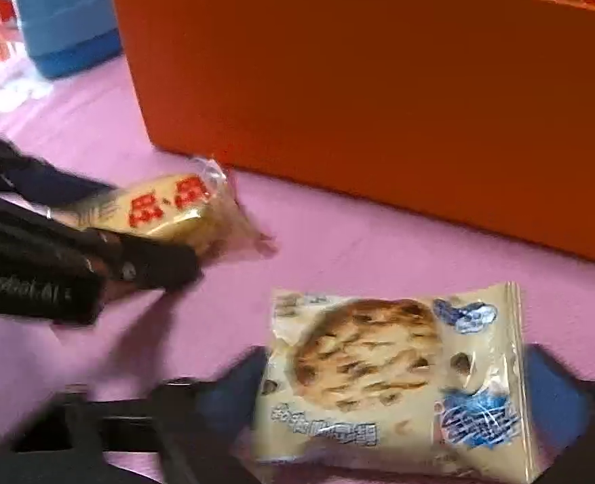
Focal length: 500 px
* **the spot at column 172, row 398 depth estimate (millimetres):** 92
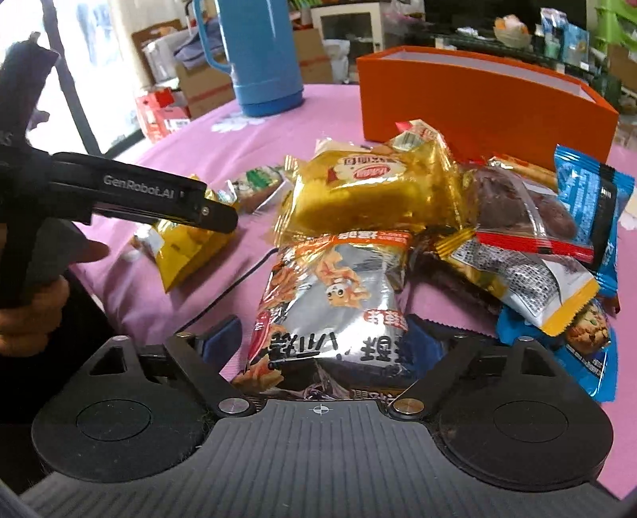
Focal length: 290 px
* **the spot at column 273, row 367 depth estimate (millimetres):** 100
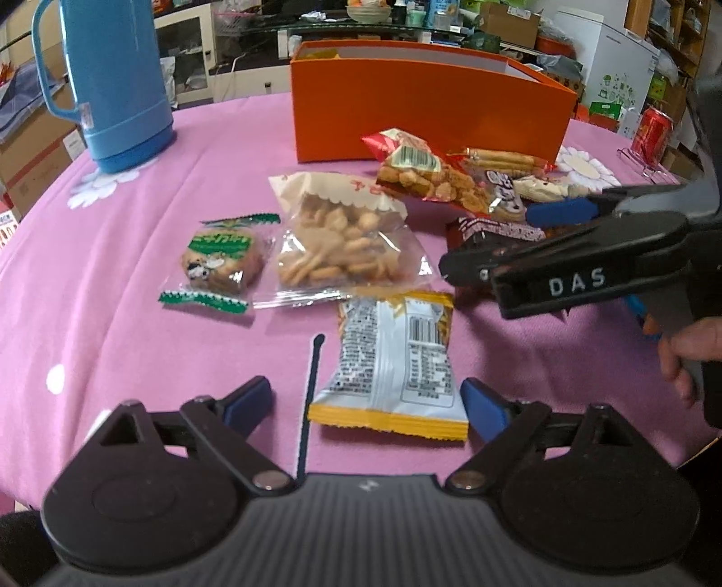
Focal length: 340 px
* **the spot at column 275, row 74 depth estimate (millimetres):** 1236
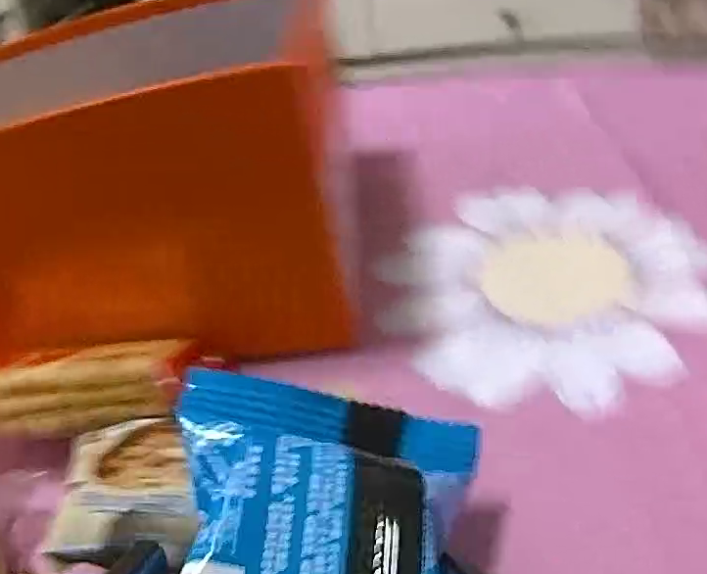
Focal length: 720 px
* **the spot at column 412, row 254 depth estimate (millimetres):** 297
